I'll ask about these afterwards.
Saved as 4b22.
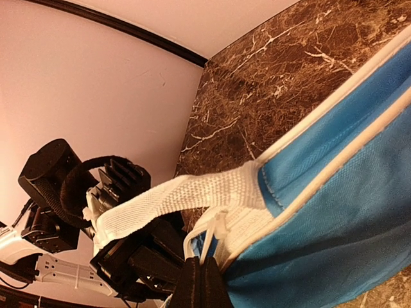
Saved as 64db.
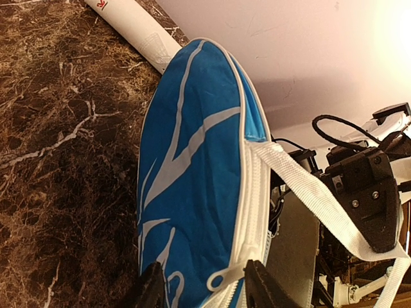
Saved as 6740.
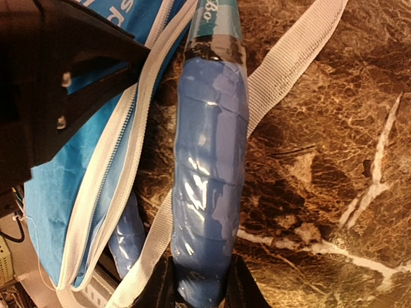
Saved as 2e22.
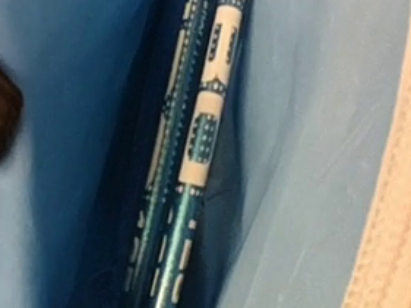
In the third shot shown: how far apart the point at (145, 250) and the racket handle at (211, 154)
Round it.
10 centimeters
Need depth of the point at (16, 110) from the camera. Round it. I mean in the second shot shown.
19 centimeters
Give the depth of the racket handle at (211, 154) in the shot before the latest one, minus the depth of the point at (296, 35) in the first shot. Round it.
-30 centimeters
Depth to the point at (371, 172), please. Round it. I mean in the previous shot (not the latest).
8 centimeters
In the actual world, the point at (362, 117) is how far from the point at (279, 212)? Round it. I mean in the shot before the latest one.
6 centimeters
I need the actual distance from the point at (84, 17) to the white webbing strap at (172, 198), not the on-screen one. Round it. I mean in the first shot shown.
85 centimeters
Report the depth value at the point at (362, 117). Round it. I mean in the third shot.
8 centimeters
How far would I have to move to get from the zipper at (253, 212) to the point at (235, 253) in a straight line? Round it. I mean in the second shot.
2 centimeters
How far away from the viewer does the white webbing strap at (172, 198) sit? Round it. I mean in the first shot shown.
8 centimeters
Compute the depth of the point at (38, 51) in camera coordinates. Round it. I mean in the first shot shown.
55 centimeters
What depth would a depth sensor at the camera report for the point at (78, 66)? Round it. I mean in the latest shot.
9 centimeters
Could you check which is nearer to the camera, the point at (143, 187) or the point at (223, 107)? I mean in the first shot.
the point at (143, 187)
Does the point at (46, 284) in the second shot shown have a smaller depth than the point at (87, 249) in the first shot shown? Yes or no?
yes
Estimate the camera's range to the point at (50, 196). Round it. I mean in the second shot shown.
20 centimeters
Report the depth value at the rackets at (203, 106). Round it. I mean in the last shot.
12 centimeters
